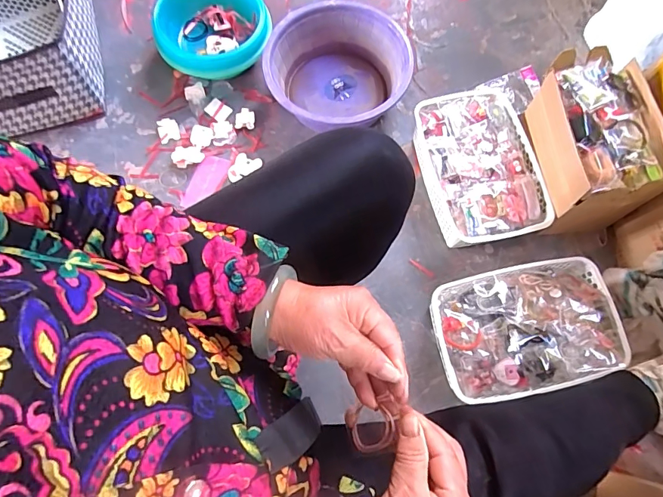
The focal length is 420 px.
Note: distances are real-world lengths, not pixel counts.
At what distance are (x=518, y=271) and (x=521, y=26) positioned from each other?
0.644m

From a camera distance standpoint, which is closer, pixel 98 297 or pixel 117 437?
pixel 117 437

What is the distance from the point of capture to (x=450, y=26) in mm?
979

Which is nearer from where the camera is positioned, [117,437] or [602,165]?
[117,437]

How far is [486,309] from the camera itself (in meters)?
0.708

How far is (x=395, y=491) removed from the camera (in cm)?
28.7

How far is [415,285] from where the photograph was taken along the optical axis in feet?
2.654

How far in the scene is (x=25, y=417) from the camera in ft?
0.530

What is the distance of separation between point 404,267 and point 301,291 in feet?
1.644

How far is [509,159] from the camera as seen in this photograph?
77.7 cm

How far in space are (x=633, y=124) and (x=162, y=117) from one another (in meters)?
0.894

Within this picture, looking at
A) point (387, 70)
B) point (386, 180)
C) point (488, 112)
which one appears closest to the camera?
point (386, 180)

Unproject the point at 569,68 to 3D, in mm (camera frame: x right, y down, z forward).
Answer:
(402, -305, 700)

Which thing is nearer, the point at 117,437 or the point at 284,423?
the point at 117,437

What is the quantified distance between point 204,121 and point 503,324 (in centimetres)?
72.1

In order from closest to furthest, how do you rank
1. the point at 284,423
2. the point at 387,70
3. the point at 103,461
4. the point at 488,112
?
the point at 103,461 → the point at 284,423 → the point at 488,112 → the point at 387,70

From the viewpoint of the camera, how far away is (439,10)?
997mm

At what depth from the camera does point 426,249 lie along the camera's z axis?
2.715 feet

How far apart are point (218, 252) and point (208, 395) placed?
0.118 m

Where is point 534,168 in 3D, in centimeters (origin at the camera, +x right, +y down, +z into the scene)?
(38.5, -15.1, 79.1)

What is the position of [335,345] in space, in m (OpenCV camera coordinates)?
(0.003, 0.070, 0.307)

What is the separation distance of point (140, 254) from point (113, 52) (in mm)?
917

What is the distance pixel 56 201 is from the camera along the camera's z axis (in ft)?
0.989
